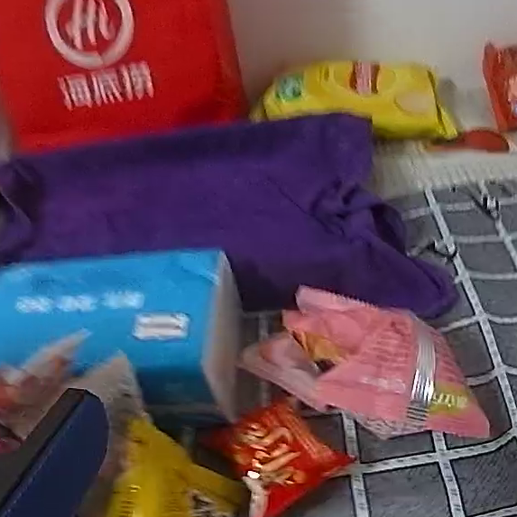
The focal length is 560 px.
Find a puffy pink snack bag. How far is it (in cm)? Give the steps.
Position in the image: (382, 365)
Edges: (356, 417), (401, 310)
Size in the image = √((401 - 356)² + (417 - 310)²) = 116 px
True size ≈ 5.4 cm
Distance = focal length · true size / size in the image = 560 · 5.4 / 116 = 26.1 cm
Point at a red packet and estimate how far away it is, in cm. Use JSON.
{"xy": [272, 447], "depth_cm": 24.0}
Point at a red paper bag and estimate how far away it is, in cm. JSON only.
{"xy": [101, 7], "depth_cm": 42.3}
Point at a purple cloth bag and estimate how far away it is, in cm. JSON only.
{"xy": [276, 195], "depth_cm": 44.0}
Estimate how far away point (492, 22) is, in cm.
57.0
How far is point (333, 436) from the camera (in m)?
0.269
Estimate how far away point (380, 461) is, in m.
0.254
